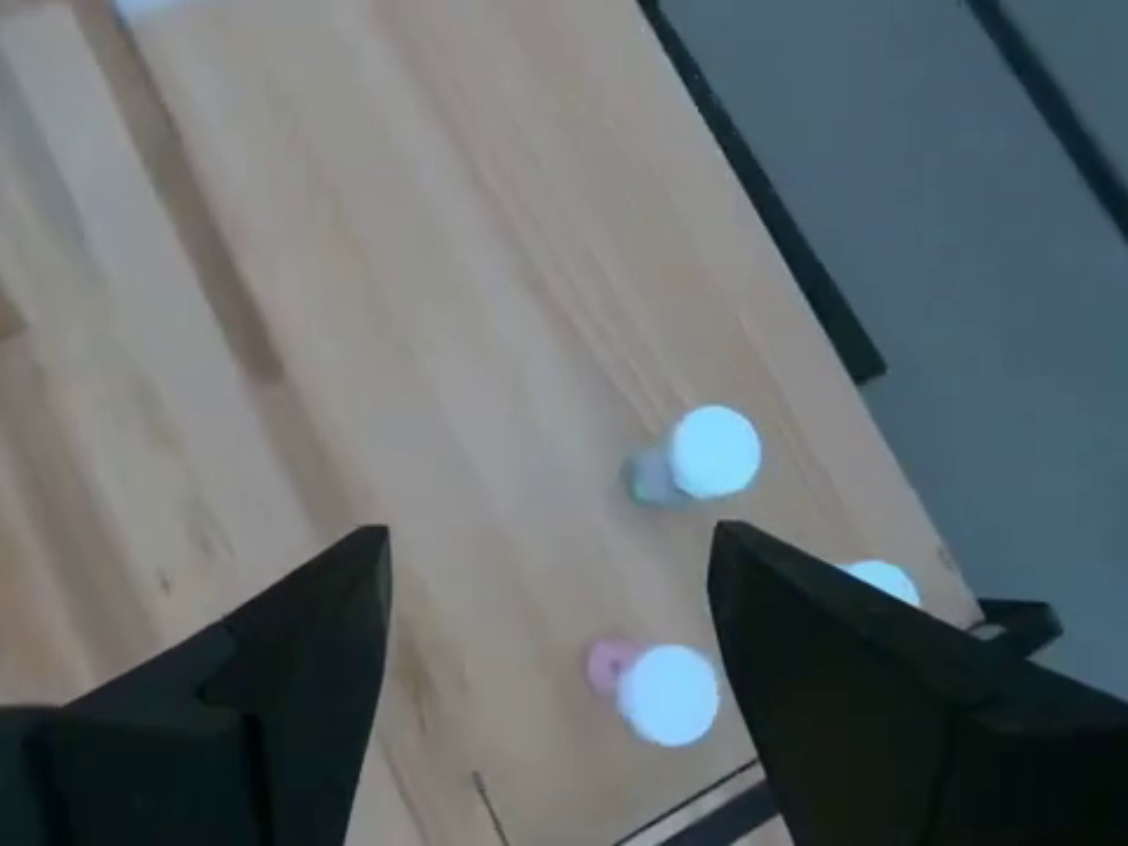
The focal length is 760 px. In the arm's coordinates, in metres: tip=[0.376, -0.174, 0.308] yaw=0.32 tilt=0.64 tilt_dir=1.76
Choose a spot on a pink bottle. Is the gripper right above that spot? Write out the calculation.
Pink bottle: pixel (656, 689)
Going straight down, the gripper lands at: (468, 605)
Offset right in the image ≈ 0.047 m
Offset up in the image ≈ -0.024 m
Image right, in the arm's axes = (cos(yaw), sin(yaw)) = (cos(0.32), sin(0.32)) = (0.949, 0.315)
Image up, in the arm's axes = (-sin(yaw), cos(yaw)) = (-0.315, 0.949)
Move = offset right · image right + offset up · image up = 0.047 · (0.949, 0.315) + (-0.024) · (-0.315, 0.949) = (0.052, -0.008) m
New position = tip + move = (0.376, -0.174) + (0.052, -0.008) = (0.428, -0.182) m
Distance to move = √(0.052² + (-0.008)²) = 0.053 m
Lined up (within 0.02 m)? 0.053 ≥ 0.02, so no
